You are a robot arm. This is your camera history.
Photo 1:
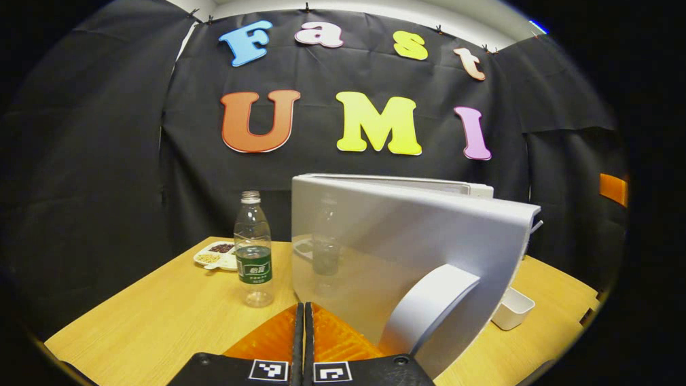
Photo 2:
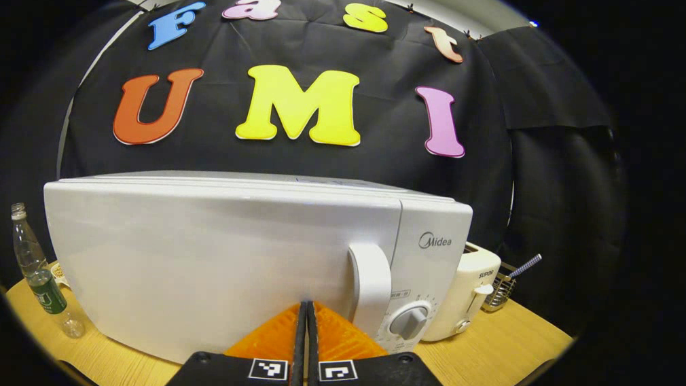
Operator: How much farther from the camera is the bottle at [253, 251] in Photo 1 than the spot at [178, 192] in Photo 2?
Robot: 0.198 metres
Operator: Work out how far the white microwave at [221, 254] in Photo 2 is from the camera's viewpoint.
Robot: 0.103 metres
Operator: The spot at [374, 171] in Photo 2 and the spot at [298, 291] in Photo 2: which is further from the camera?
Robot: The spot at [374, 171] in Photo 2
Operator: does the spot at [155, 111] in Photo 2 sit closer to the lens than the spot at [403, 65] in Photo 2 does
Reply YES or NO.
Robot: YES
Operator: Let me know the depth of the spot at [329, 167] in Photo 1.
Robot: 0.757 metres
